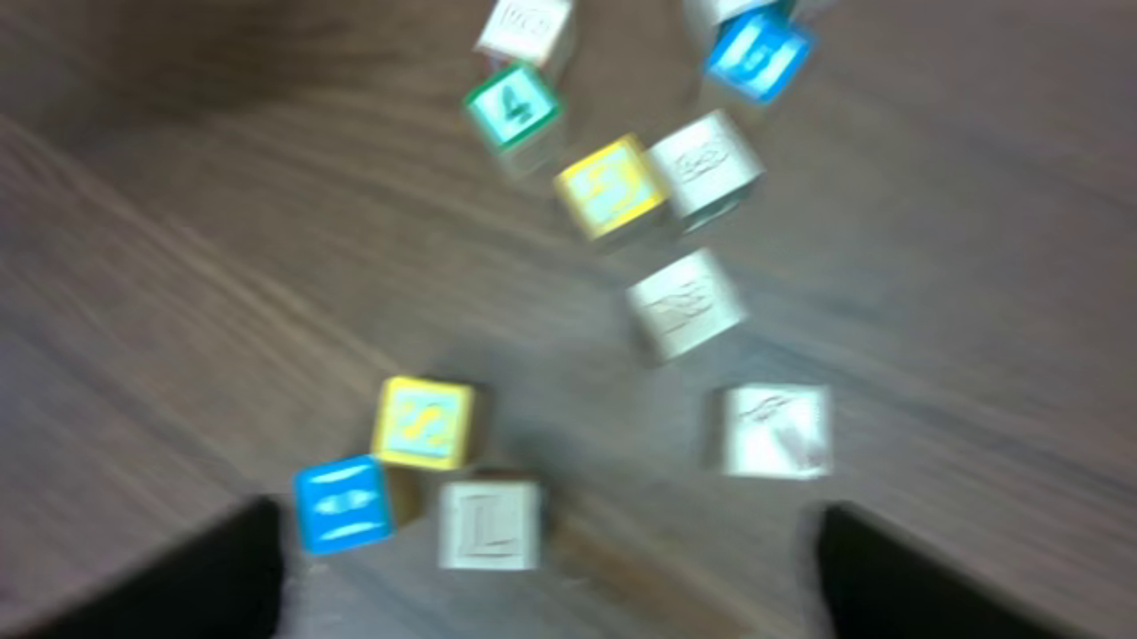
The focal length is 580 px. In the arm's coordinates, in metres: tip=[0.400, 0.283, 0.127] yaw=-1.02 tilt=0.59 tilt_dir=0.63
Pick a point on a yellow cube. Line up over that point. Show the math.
Yellow cube: pixel (423, 407)
Spot straight below the gripper: (582, 458)
Gap right in the picture ≈ -0.056 m
Gap up in the picture ≈ 0.019 m
Picture right, in the arm's axes = (cos(yaw), sin(yaw)) = (cos(-1.02), sin(-1.02)) = (0.523, -0.852)
Picture up, in the arm's axes = (-sin(yaw), cos(yaw)) = (0.852, 0.523)
Move = gap right × picture right + gap up × picture up = -0.056 × (0.523, -0.852) + 0.019 × (0.852, 0.523) = (-0.013, 0.058) m
New position = tip + move = (0.400, 0.283) + (-0.013, 0.058) = (0.387, 0.341) m
Length of the move = √((-0.013)² + 0.058²) = 0.059 m
Lined up already (within 0.02 m)? 0.059 ≥ 0.02, so no
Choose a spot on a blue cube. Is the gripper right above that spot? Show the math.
Blue cube: pixel (341, 487)
Spot straight below the gripper: (582, 458)
Gap right in the picture ≈ -0.085 m
Gap up in the picture ≈ -0.009 m
Picture right, in the arm's axes = (cos(yaw), sin(yaw)) = (cos(-1.02), sin(-1.02)) = (0.523, -0.852)
Picture up, in the arm's axes = (-sin(yaw), cos(yaw)) = (0.852, 0.523)
Move = gap right × picture right + gap up × picture up = -0.085 × (0.523, -0.852) + (-0.009) × (0.852, 0.523) = (-0.052, 0.068) m
New position = tip + move = (0.400, 0.283) + (-0.052, 0.068) = (0.348, 0.351) m
Length of the move = √((-0.052)² + 0.068²) = 0.086 m
Lined up (within 0.02 m)? 0.086 ≥ 0.02, so no
